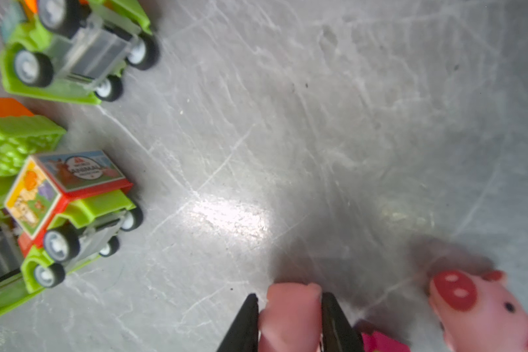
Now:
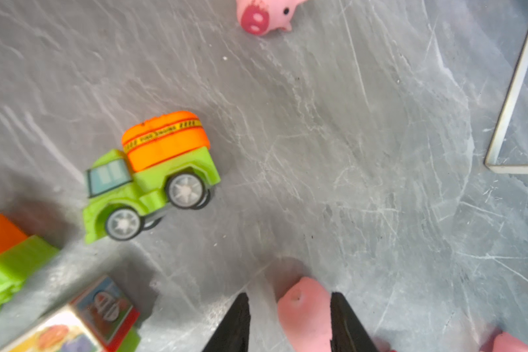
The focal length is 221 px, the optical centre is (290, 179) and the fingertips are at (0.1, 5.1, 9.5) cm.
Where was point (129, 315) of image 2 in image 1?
[116, 182]
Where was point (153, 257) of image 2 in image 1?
[130, 131]
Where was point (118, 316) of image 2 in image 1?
[97, 178]
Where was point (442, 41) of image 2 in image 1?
out of view
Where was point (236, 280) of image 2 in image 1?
[215, 153]
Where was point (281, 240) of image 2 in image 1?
[259, 97]
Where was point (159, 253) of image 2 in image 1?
[134, 127]
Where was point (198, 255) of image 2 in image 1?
[168, 126]
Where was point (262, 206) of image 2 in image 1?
[221, 51]
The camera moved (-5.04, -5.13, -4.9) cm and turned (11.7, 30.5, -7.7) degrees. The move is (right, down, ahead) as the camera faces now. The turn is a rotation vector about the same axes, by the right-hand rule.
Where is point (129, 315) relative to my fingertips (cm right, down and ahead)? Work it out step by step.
In image 1: (116, 182)
Lens distortion: small
With the camera's turn undone = (116, 182) rotated by (-11.7, -30.5, 7.7) degrees = (-289, 193)
Disparity in x = -289 - 129 = -418 px
Pixels from centre = -289 - 290 = -579 px
Depth = (focal length × move right - pixels from centre × move ahead) / disparity = (221 × (-5.04) - (-579) × (-4.9)) / (-418) = (-1113.84 - 2837.1) / (-418) = -3950.94 / (-418) = 9.5 cm
Right of the camera ≈ -6.9 cm
Down from the camera ≈ 5.4 cm
From the fingertips = (right, down, depth) - fingertips = (-6.9, 5.4, 9.5) - (0.1, 5.1, 9.5) = (-7.0, 0.3, 0.0) cm
If I closed now, would that point be between the fingertips? no
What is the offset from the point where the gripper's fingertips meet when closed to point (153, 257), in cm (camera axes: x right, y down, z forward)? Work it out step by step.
In image 1: (130, 131)
Lens distortion: small
With the camera's turn undone = (130, 131) rotated by (-11.7, -30.5, 7.7) degrees = (-170, 104)
Disparity in x = -170 - 153 = -323 px
Pixels from centre = -170 - 290 = -460 px
Depth = (focal length × move right - pixels from centre × move ahead) / disparity = (221 × (-5.04) - (-460) × (-4.9)) / (-323) = (-1113.84 - 2254) / (-323) = -3367.84 / (-323) = 10.4 cm
Right of the camera ≈ -6.5 cm
Down from the camera ≈ 3.4 cm
From the fingertips = (right, down, depth) - fingertips = (-6.5, 3.4, 10.4) - (0.1, 5.1, 9.5) = (-6.6, -1.7, 0.9) cm
If I closed now, would that point be between the fingertips? no
